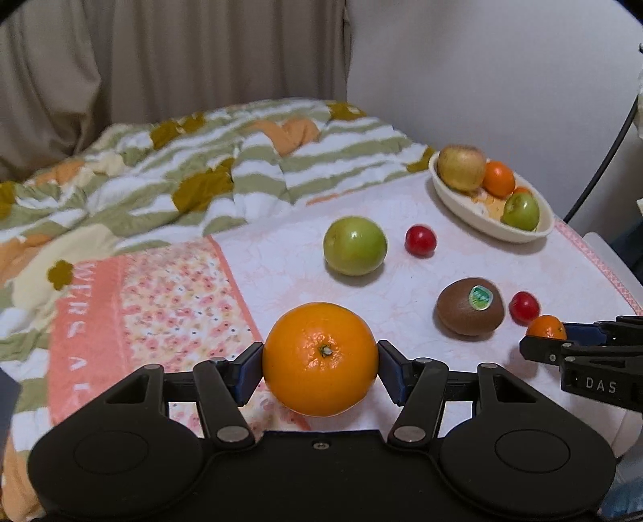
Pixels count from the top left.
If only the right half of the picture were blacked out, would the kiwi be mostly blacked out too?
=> Yes
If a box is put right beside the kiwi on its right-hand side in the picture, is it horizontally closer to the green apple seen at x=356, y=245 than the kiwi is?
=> No
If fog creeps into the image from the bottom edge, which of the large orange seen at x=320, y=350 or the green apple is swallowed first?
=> The large orange
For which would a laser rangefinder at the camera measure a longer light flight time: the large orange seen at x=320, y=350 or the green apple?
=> The green apple
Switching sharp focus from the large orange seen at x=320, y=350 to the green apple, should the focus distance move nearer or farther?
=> Farther
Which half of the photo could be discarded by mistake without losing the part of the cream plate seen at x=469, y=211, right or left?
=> Left
